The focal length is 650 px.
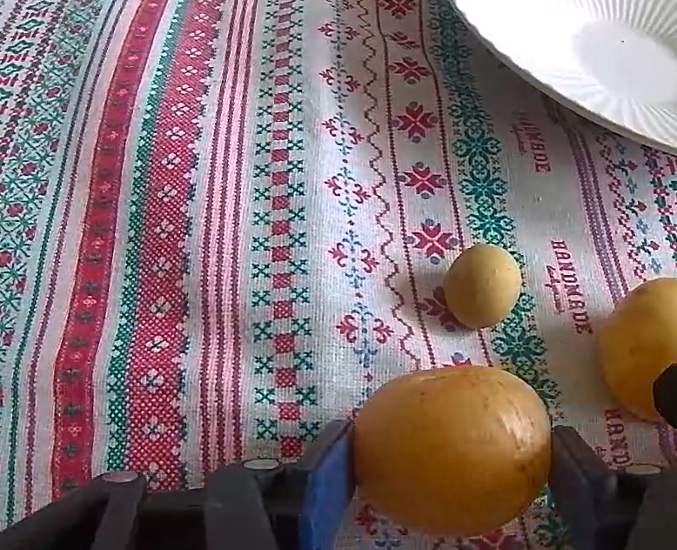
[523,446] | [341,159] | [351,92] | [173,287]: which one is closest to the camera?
[523,446]

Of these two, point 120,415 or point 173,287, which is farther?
point 173,287

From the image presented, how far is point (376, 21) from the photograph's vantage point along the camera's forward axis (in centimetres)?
30.0

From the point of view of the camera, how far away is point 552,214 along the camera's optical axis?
244 mm

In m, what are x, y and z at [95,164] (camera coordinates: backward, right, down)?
(-0.241, -0.097, -0.043)

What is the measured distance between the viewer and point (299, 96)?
26.0 centimetres

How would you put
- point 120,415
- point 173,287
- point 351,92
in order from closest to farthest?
1. point 120,415
2. point 173,287
3. point 351,92

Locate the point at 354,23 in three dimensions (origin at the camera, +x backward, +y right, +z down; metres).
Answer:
(-0.288, 0.005, -0.117)

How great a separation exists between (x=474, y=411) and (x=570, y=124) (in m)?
0.170

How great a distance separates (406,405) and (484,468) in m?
0.023

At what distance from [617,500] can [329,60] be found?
0.223m

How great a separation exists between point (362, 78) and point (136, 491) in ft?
0.703

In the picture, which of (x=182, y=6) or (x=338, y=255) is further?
(x=182, y=6)

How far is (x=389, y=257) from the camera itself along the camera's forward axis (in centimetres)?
22.8

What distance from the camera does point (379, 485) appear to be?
0.472ft

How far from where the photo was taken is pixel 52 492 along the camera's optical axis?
0.574ft

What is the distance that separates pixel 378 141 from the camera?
259 millimetres

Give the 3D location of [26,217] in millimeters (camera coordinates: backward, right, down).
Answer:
(-228, -120, -22)

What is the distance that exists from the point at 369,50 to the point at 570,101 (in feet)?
0.320

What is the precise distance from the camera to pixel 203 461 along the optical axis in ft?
0.591

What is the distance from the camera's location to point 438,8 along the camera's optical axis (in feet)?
0.996

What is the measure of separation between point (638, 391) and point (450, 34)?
0.194 m
